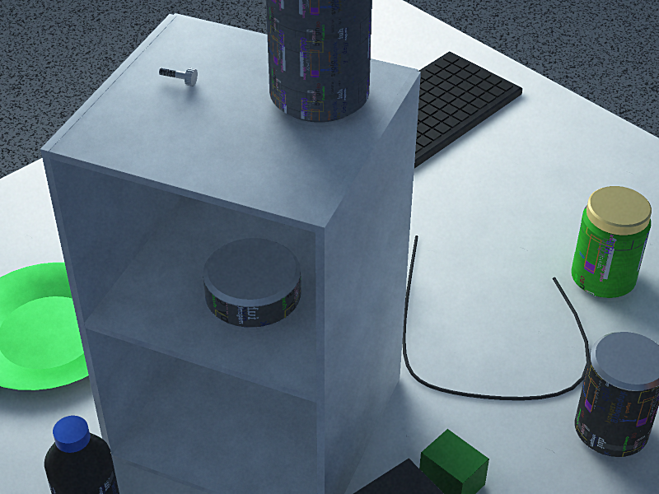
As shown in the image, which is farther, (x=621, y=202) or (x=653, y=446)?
(x=621, y=202)

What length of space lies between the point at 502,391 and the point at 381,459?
154mm

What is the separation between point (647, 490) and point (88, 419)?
0.557 meters

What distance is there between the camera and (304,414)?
116.7cm

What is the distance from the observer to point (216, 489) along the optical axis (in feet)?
3.611

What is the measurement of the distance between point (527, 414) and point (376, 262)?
302 millimetres

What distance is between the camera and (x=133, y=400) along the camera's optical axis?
1.145m

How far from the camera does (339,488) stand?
108.0 cm

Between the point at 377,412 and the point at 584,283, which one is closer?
the point at 377,412

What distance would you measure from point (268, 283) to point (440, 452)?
0.249m

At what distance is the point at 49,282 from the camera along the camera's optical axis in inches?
51.16

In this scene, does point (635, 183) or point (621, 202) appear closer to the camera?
point (621, 202)

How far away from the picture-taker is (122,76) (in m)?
0.944

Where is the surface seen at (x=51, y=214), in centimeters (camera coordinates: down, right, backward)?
(-4.0, -33.8, -140.0)

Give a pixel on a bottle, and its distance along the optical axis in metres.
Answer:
[79, 460], 0.992 metres

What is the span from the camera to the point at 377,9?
5.725ft

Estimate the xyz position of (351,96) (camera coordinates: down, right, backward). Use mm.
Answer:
(-116, 17, -886)

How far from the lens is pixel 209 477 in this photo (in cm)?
111.0
